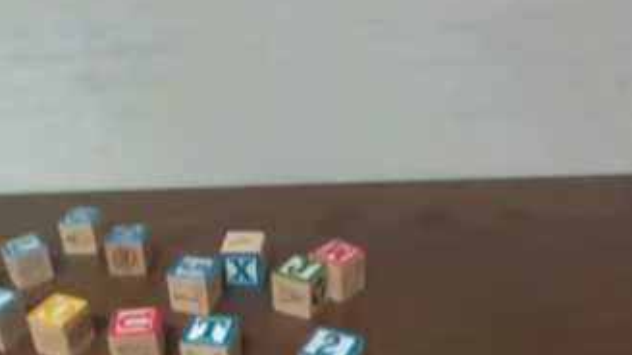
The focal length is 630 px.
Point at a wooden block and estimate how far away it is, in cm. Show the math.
Pixel: (212, 330)
Edges: (182, 350), (239, 350)
Span in pixels = 239 - 182 = 57 px
True span ≈ 3.4 cm
Depth = focal length * true span / span in pixels = 630 * 3.4 / 57 = 37.6 cm
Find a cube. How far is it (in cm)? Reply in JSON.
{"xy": [332, 350], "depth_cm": 35.4}
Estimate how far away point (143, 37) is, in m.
0.581
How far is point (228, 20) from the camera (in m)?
0.568
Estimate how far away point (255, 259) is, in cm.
46.2
